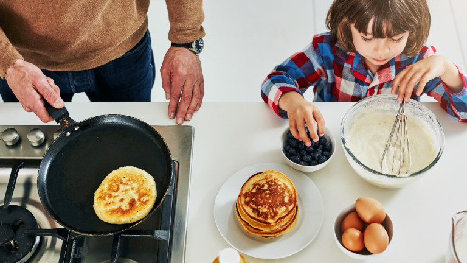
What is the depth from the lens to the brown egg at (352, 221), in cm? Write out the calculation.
Edges: (341, 225), (364, 225)
True size parallel to the image plane ~ 5.6 cm
Size in pixels = 364 - 341 = 23 px
Focal length ~ 370 px
Depth = focal length * true size / size in pixels = 370 * 5.6 / 23 = 90.1 cm
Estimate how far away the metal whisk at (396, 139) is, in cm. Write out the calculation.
Edges: (401, 101), (401, 175)
True size parallel to the image plane ~ 20.5 cm
Size in pixels = 175 - 101 = 74 px
Depth = focal length * true size / size in pixels = 370 * 20.5 / 74 = 102.5 cm
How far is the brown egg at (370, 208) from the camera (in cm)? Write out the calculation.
Edges: (356, 210), (384, 210)
True size parallel to the image plane ~ 6.8 cm
Size in pixels = 384 - 356 = 28 px
Depth = focal length * true size / size in pixels = 370 * 6.8 / 28 = 89.9 cm
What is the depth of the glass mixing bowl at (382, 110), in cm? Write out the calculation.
Edges: (341, 141), (444, 141)
True size parallel to the image plane ~ 29.0 cm
Size in pixels = 444 - 341 = 103 px
Depth = focal length * true size / size in pixels = 370 * 29.0 / 103 = 104.2 cm
